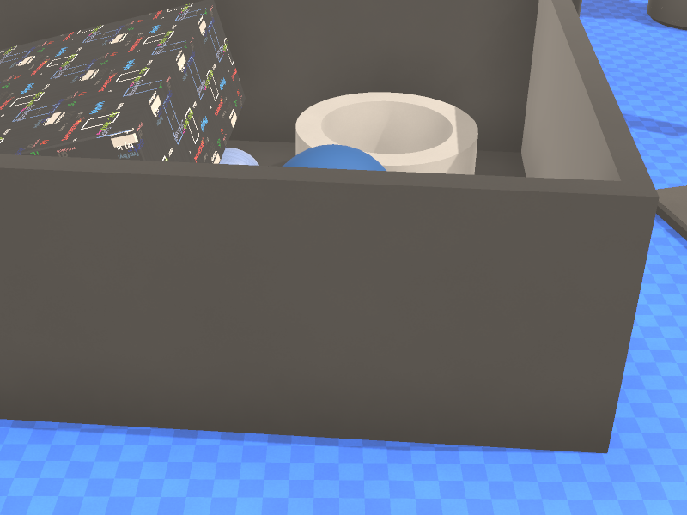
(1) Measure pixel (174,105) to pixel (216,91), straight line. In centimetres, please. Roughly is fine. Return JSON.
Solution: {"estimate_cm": 8}
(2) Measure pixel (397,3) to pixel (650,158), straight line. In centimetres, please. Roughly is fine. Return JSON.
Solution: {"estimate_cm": 20}
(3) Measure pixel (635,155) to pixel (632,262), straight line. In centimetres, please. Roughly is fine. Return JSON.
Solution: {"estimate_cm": 4}
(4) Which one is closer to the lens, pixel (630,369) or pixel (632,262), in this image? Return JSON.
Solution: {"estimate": "pixel (632,262)"}
